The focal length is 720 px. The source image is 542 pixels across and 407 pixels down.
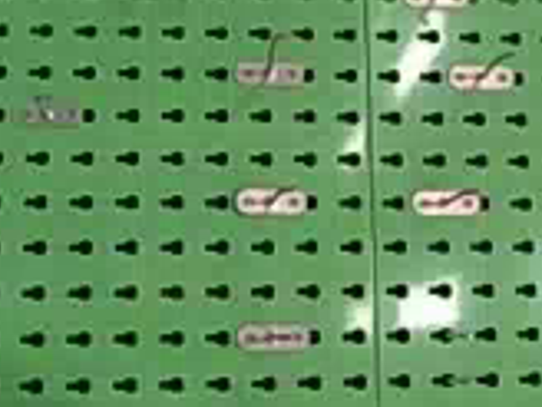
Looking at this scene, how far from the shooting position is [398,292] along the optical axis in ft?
2.686

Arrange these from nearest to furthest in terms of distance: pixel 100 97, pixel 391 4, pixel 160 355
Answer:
1. pixel 160 355
2. pixel 100 97
3. pixel 391 4

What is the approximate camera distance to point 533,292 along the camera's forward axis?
0.822m

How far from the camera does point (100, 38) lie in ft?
2.717

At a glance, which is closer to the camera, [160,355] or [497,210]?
[160,355]

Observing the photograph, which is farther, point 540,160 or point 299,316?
point 540,160

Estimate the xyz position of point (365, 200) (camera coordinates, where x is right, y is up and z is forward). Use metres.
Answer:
(0.107, 0.003, 0.818)

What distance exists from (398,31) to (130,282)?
428 mm

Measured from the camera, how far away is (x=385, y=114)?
2.763ft

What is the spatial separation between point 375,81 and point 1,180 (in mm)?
439

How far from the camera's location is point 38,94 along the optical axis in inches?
31.83

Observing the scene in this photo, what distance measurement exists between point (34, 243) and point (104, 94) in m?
0.185

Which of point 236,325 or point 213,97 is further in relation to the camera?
point 213,97

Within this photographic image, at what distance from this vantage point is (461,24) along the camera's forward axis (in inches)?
34.36

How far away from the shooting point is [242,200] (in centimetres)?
80.3

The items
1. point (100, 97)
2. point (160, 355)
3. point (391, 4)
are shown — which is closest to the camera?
point (160, 355)

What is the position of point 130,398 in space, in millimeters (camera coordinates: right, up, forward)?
(-151, -210, 750)

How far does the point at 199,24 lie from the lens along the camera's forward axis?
2.764ft

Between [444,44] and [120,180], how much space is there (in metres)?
0.412

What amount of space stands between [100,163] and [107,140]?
2.8 cm

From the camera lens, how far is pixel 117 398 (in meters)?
0.749

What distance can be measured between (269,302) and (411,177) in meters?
0.219

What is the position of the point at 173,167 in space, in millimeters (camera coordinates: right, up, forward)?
(-110, 40, 805)
